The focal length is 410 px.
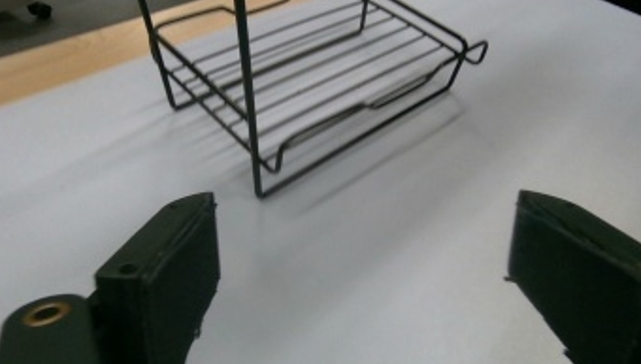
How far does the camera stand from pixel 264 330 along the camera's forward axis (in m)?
0.201

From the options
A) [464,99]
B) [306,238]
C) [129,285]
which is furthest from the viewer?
[464,99]

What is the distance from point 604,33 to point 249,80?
44.0cm

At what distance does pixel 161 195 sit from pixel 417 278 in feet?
0.527

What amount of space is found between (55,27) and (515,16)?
156.3 centimetres

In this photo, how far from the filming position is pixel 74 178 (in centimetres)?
25.4

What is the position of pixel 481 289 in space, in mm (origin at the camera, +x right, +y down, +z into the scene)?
(90, 60, 226)

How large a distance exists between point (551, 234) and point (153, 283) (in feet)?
0.239

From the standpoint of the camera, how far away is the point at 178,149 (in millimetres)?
276

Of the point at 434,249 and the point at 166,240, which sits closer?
the point at 166,240

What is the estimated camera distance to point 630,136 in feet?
1.073

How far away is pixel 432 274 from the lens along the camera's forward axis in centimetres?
23.0

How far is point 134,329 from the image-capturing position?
0.065m

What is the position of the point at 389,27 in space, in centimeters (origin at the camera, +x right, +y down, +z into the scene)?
(6.9, -15.4, 41.1)

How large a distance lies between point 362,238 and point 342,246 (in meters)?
0.014

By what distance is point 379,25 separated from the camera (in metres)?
0.411

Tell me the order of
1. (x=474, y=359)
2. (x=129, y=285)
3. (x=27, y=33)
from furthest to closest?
(x=27, y=33), (x=474, y=359), (x=129, y=285)

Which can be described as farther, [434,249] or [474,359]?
[434,249]

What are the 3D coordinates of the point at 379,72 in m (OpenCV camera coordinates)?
(0.052, -0.095, 0.358)

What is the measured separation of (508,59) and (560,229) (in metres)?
0.364

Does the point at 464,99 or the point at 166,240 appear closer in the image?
the point at 166,240

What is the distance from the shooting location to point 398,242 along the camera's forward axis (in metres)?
0.242

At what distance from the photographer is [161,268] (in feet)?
0.224
